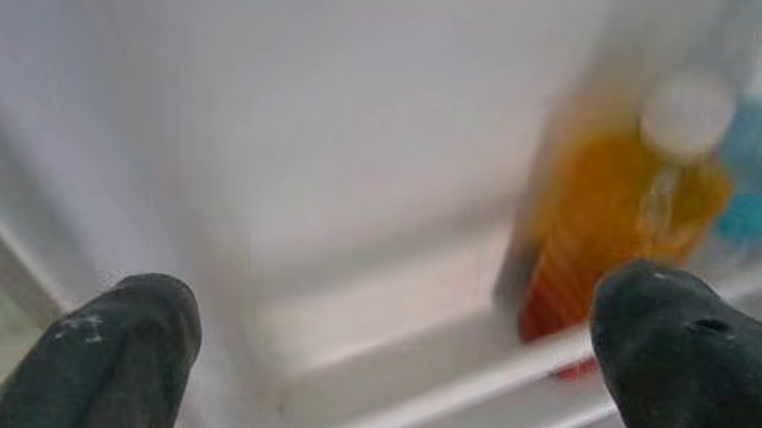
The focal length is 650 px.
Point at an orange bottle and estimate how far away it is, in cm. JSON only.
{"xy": [644, 191], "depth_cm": 27.9}
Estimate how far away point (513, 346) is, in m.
0.400
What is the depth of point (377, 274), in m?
0.338
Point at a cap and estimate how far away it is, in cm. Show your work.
Location: (687, 116)
Opposite edges: (666, 156), (705, 77)
Span in the image = √((705 - 666)² + (156 - 77)²) = 88 px
Physical span ≈ 3.6 cm
Distance = focal length × physical span / span in the image = 650 × 3.6 / 88 = 26.6 cm
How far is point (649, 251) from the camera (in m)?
0.295
